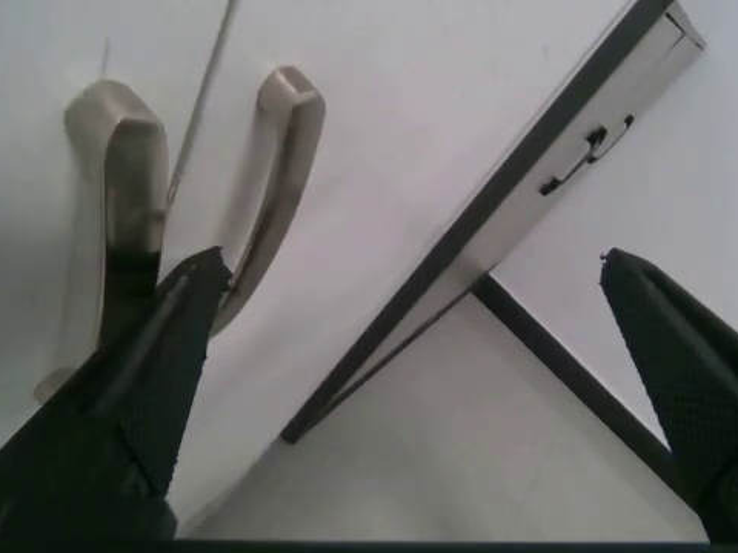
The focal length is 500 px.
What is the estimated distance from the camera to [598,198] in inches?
33.71

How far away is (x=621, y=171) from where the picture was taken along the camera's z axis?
2.716 ft

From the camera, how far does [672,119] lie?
2.503ft

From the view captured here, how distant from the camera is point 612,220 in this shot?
0.855 metres

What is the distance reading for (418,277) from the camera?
434mm

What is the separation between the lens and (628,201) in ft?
2.753
